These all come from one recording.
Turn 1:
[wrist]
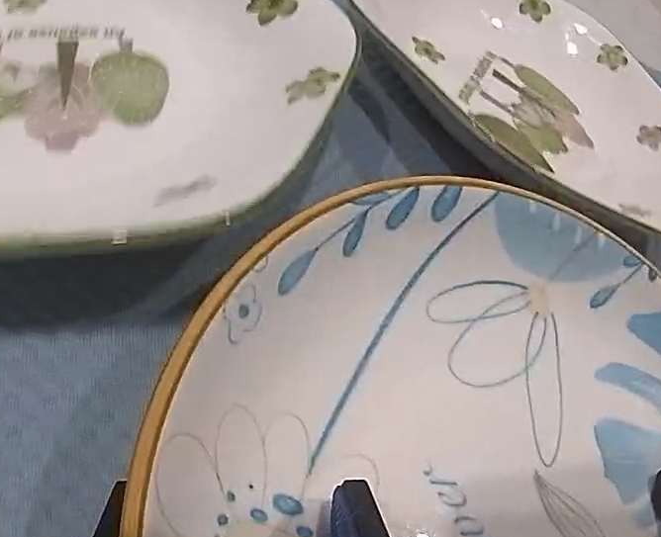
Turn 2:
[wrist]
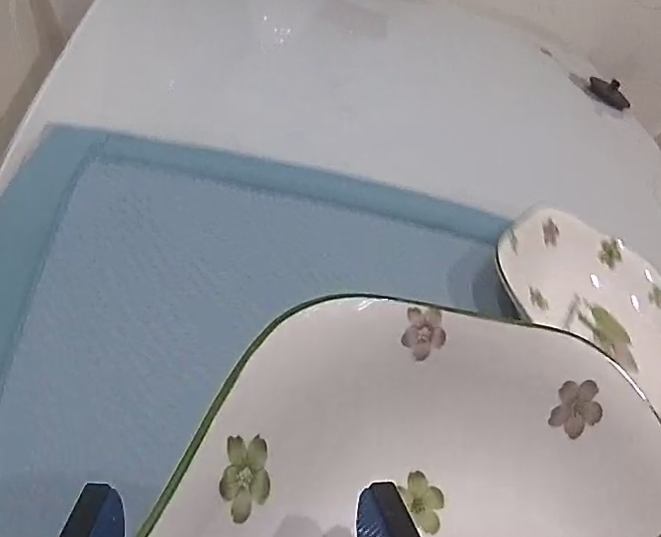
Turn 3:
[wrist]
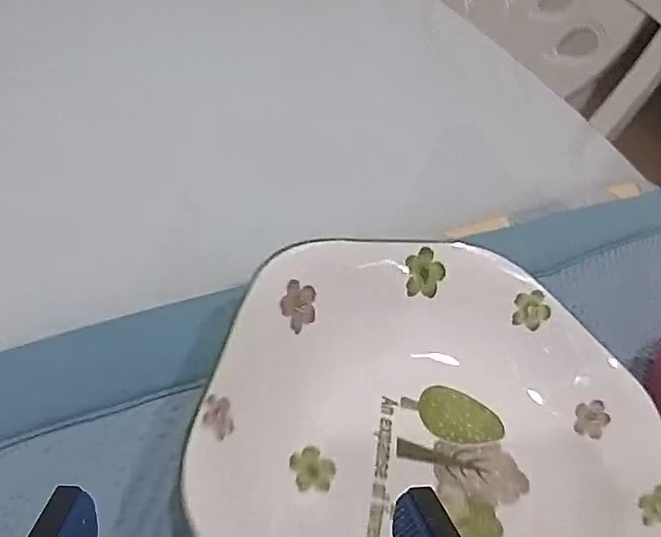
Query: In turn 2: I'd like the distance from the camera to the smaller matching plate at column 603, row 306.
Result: approx. 40.5 centimeters
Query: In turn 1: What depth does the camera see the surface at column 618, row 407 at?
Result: approx. 17.2 centimeters
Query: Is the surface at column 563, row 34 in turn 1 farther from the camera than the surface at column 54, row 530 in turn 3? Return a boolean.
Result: true
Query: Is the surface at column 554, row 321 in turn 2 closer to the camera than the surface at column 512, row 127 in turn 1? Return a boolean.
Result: false
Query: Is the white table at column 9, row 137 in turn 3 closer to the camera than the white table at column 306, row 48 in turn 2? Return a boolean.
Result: true
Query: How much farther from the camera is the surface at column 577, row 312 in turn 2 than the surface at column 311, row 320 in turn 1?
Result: 24.6 centimeters
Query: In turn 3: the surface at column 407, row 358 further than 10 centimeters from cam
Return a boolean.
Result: true
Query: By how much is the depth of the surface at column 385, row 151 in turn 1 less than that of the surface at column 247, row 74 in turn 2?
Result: 27.4 centimeters
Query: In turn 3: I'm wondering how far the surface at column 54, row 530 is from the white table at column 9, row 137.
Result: approx. 25.0 centimeters
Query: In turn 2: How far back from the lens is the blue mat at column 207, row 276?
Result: approx. 29.2 centimeters
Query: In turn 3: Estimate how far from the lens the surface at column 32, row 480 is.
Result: approx. 15.9 centimeters
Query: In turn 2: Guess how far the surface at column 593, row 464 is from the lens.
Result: approx. 16.1 centimeters
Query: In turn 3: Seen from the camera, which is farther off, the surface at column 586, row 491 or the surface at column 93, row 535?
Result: the surface at column 586, row 491
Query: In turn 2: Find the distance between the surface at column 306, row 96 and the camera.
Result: approx. 48.6 centimeters
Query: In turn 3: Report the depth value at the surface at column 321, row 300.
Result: approx. 22.3 centimeters
